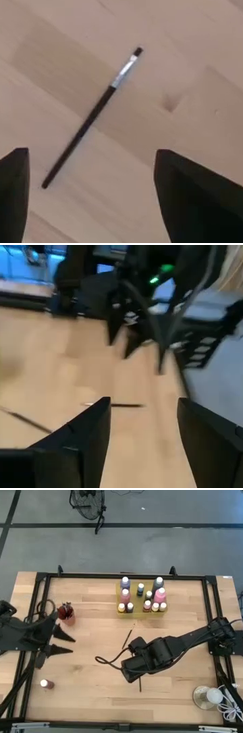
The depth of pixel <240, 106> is 300 millimeters.
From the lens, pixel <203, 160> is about 308 millimeters away.
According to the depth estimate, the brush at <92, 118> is 291 millimeters from the camera.
